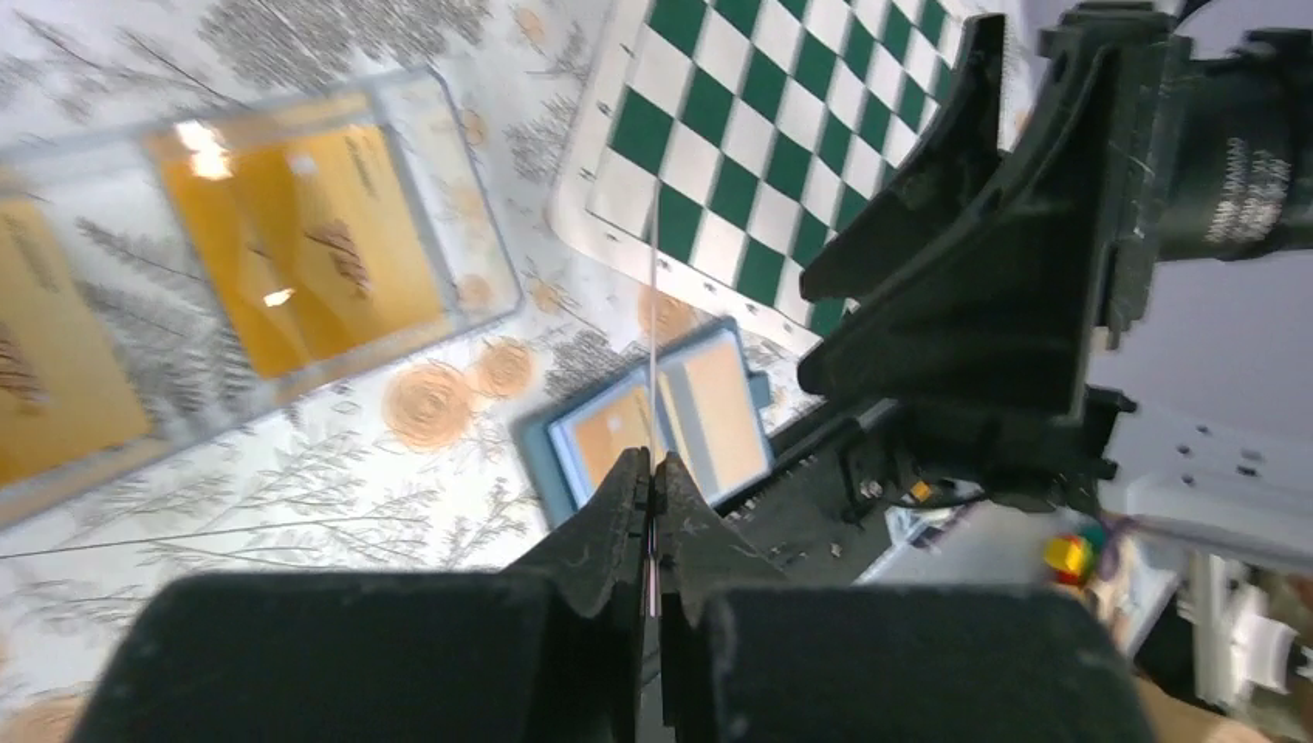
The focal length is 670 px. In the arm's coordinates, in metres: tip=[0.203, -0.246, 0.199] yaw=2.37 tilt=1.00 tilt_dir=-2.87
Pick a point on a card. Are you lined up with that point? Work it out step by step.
Card: pixel (70, 409)
Going straight down, the gripper lands at: (391, 399)
Offset right in the picture ≈ -0.109 m
Offset up in the picture ≈ 0.002 m
Picture right, in the arm's axes = (cos(yaw), sin(yaw)) = (cos(2.37), sin(2.37)) = (-0.717, 0.697)
Picture up, in the arm's axes = (-sin(yaw), cos(yaw)) = (-0.697, -0.717)
Move = offset right · picture right + offset up · picture up = -0.109 · (-0.717, 0.697) + 0.002 · (-0.697, -0.717) = (0.077, -0.077) m
New position = tip + move = (0.203, -0.246) + (0.077, -0.077) = (0.280, -0.323) m
Distance to move = √(0.077² + (-0.077)²) = 0.109 m
Lined up (within 0.02 m)? 0.109 ≥ 0.02, so no
